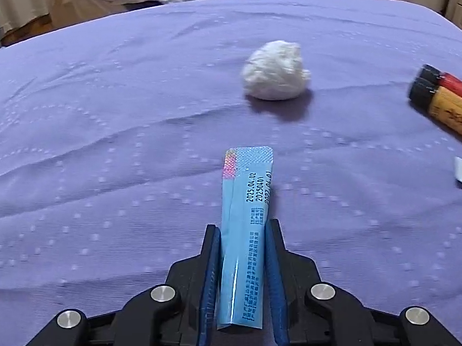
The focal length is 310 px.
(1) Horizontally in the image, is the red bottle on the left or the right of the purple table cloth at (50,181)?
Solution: right
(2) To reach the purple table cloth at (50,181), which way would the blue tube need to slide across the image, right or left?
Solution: left
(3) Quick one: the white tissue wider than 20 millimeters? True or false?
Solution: true
